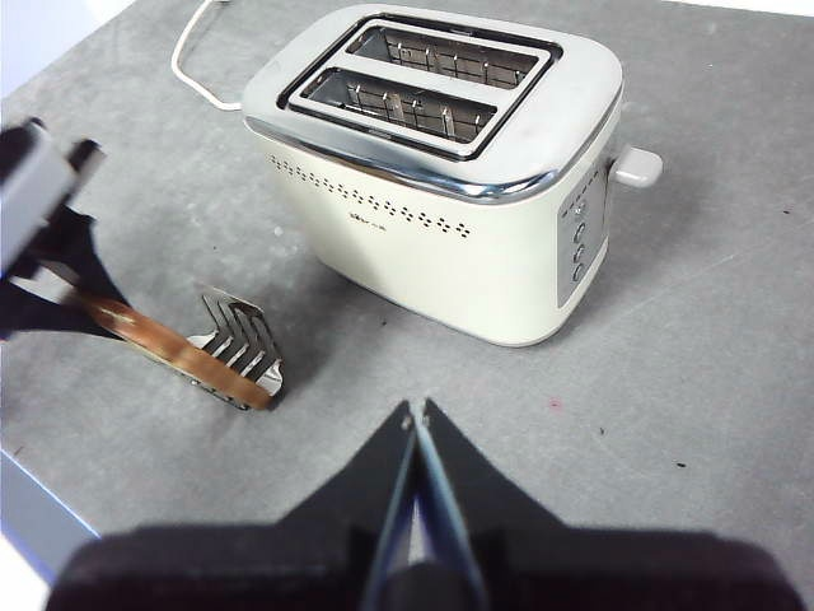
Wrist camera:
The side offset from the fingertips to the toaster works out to 1.6 cm right.
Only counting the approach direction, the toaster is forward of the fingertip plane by 22.3 cm.
